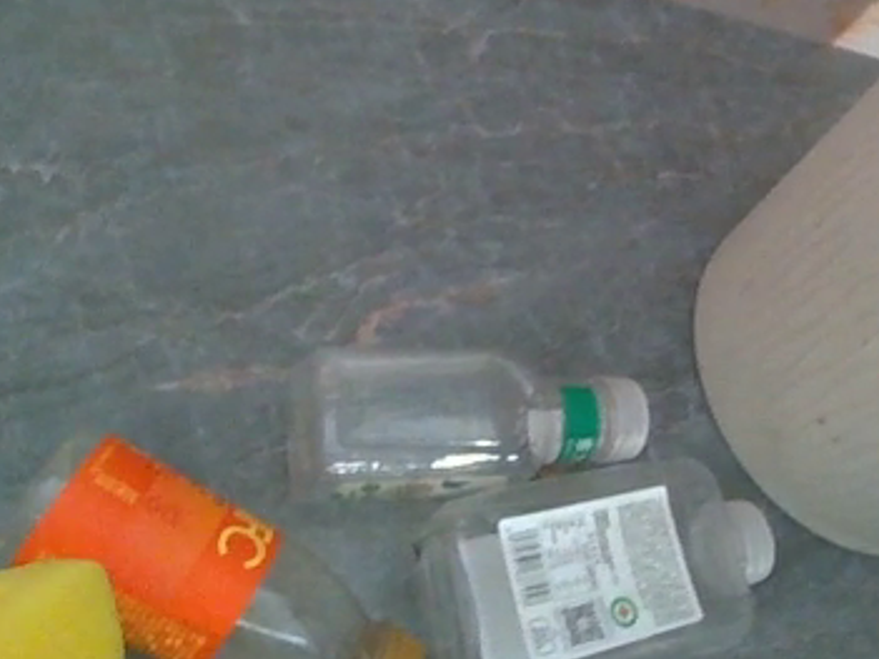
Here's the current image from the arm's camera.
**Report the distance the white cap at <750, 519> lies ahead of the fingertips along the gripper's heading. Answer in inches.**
11.5 inches

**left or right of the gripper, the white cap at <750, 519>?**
Right

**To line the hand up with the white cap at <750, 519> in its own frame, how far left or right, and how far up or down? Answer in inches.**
Right by 2.9 inches / down by 10.3 inches

